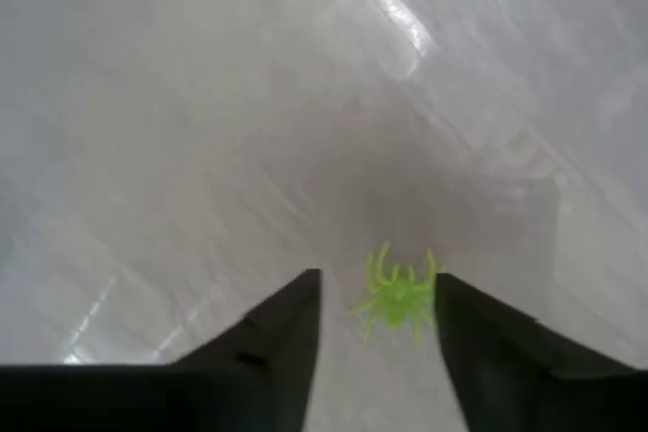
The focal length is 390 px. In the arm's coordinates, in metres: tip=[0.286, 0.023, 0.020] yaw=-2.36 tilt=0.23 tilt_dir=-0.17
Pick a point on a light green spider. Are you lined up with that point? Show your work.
Light green spider: pixel (398, 296)
Where the gripper would land: (386, 276)
Error right in the image ≈ 0.004 m
Error up in the image ≈ -0.006 m
Image right, in the arm's axes = (cos(yaw), sin(yaw)) = (cos(-2.36), sin(-2.36)) = (-0.710, -0.704)
Image up, in the arm's axes = (-sin(yaw), cos(yaw)) = (0.704, -0.710)
Move = error right × image right + error up × image up = 0.004 × (-0.710, -0.704) + (-0.006) × (0.704, -0.710) = (-0.007, 0.001) m
Target = tip + move = (0.286, 0.023) + (-0.007, 0.001) = (0.279, 0.024) m
Length of the move = √((-0.007)² + 0.001²) = 0.007 m
Lined up (within 0.02 m)? 0.007 < 0.02, so yes
